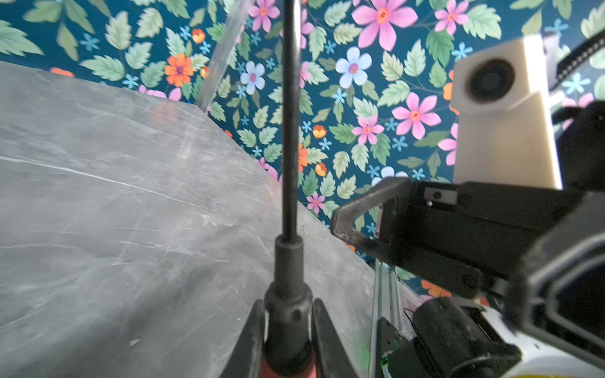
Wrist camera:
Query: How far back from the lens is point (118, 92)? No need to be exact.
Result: 456 millimeters
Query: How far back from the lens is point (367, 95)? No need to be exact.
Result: 500 millimeters
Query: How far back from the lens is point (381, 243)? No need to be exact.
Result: 163 millimeters
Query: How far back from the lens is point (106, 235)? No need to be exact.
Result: 230 millimeters
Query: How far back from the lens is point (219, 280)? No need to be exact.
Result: 265 millimeters
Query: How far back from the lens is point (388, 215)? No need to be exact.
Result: 166 millimeters
